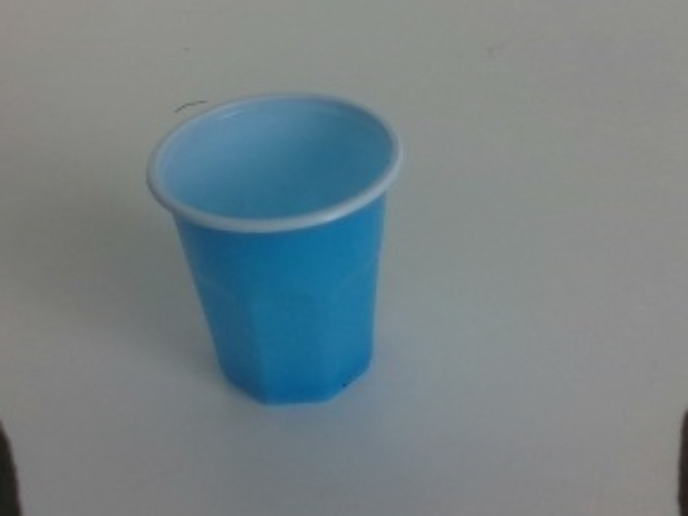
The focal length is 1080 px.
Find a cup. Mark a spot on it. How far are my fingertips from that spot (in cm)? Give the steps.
Where the fingertips would meet: pixel (369, 473), depth ≈ 11.9 cm
Cup: pixel (272, 171), depth ≈ 34.5 cm
Forward = object depth - fingertip depth = 34.5 - 11.9 = 22.6 cm
Right of the fingertips ≈ -2.4 cm
Down from the fingertips ≈ -4.1 cm
Total distance = sqrt(forward^2 + right^2 + down^2) = sqrt(22.6^2 + (-2.4)^2 + (-4.1)^2) = 23.1 cm
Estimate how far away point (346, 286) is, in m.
0.303
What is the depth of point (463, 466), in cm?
30.2
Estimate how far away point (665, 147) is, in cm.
43.2
